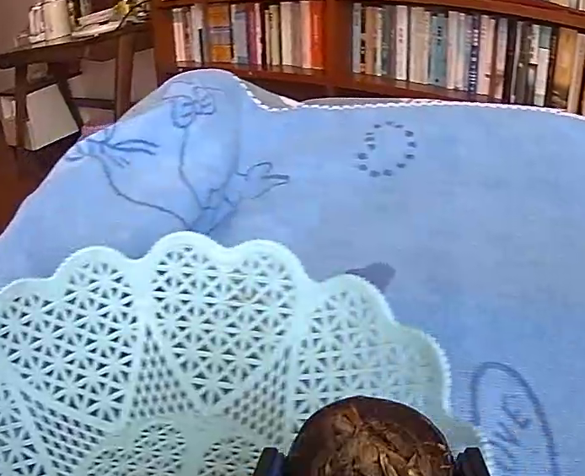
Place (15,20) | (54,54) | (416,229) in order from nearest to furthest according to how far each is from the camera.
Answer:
(416,229), (54,54), (15,20)

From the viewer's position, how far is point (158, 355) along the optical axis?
0.733 ft

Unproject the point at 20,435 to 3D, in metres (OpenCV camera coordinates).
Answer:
(-0.118, 0.076, 0.186)

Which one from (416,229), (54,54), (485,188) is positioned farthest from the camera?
(54,54)

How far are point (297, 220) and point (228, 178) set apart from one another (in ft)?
0.183

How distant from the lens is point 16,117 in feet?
8.684

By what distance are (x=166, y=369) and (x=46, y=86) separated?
2.946 meters

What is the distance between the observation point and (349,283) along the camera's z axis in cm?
20.4

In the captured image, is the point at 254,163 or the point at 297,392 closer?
the point at 297,392

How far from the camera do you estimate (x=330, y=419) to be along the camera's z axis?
10.9 centimetres

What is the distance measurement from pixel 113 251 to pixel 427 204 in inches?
8.81

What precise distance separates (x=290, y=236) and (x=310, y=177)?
0.083 metres

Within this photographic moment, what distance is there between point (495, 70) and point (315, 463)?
49.80 inches

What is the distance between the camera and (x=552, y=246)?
31.1 centimetres

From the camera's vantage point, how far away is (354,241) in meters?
0.325

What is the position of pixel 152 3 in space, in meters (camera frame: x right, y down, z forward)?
(-0.536, -0.885, 1.760)

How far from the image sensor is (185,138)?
1.108ft

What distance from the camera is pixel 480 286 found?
280 mm

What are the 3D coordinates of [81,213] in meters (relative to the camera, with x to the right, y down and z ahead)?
(-0.120, -0.017, 0.278)

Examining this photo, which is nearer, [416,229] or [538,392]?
[538,392]

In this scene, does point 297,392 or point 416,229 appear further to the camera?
point 416,229

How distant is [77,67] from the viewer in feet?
9.077

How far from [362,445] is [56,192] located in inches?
9.83
